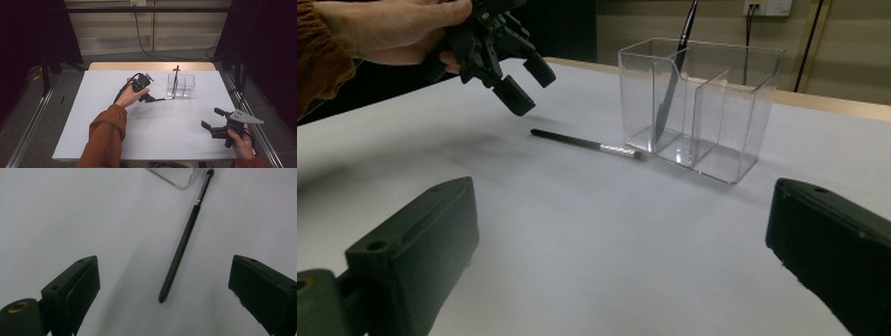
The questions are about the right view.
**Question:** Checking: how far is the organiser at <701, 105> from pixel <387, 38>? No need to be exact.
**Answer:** I'd say 290 mm.

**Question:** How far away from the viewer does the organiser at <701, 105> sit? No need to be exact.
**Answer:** Depth: 245 mm.

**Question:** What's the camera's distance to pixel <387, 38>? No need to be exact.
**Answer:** I'd say 282 mm.

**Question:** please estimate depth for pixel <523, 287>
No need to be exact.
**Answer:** 200 mm or so.

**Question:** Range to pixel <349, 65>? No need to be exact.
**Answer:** Roughly 281 mm.

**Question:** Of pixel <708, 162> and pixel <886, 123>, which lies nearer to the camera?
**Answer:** Pretty sure it's pixel <708, 162>.

